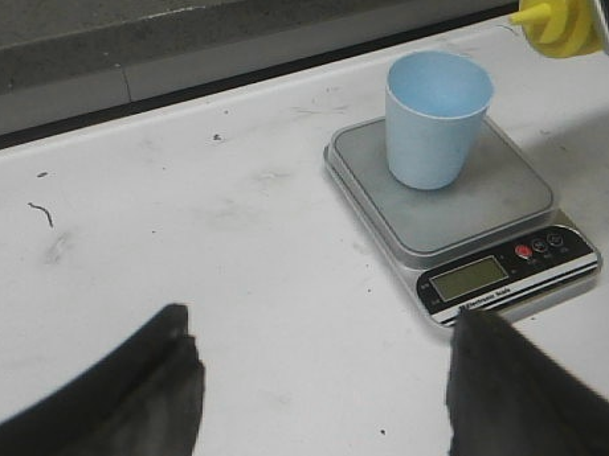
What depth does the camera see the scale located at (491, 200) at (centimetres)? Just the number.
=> 48.3
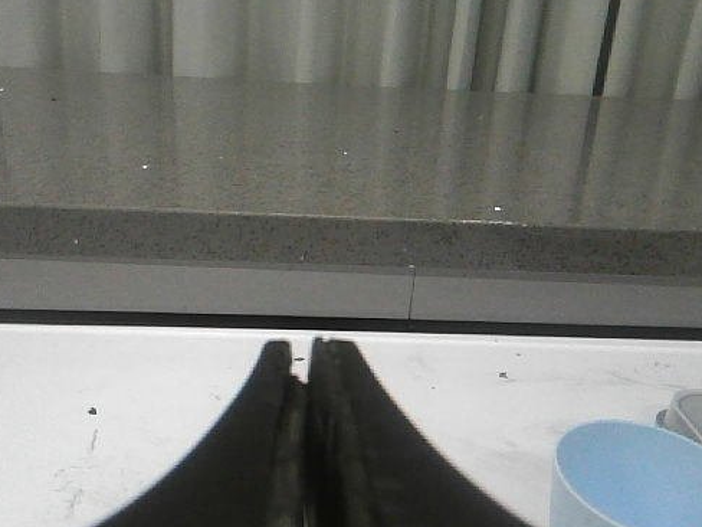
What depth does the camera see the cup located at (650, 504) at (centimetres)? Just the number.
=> 34.1
